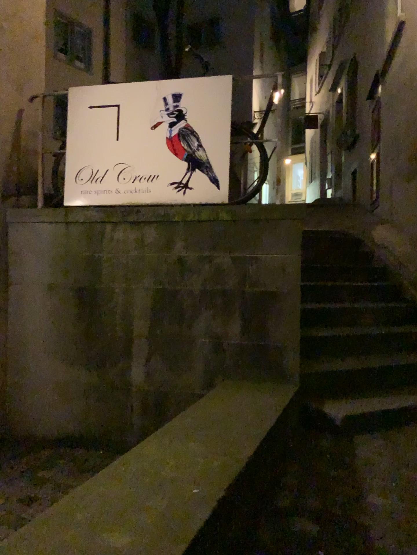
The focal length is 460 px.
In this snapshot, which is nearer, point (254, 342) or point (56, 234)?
point (254, 342)

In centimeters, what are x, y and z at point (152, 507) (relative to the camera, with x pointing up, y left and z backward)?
(-72, 17, -141)

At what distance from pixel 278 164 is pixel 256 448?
1.93 m

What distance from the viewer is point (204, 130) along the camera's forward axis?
10.6 feet

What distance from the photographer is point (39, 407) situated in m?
3.44

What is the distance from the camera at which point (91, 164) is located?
3.43m

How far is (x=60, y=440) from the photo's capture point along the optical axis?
11.0ft

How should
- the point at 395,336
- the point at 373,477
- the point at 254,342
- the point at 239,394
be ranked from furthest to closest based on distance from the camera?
the point at 395,336 → the point at 254,342 → the point at 239,394 → the point at 373,477

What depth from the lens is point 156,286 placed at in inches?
127

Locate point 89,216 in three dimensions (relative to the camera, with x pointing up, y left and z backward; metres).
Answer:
(0.40, 0.86, -3.34)

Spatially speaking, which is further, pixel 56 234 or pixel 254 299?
pixel 56 234

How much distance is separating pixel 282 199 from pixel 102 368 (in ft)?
5.79

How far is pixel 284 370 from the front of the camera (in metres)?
3.01

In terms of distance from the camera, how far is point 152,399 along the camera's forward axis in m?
3.24

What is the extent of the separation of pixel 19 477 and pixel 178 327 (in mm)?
1339

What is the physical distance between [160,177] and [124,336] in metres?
1.16

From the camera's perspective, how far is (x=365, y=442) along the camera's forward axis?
8.72ft

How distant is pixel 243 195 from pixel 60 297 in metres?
1.54

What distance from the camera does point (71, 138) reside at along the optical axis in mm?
3482

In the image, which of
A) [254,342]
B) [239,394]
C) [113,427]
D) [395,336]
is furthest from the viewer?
[395,336]

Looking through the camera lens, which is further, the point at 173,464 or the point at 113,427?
the point at 113,427

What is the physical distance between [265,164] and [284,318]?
1100 mm

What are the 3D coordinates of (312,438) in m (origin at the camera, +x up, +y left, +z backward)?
(-0.98, -0.61, -2.69)
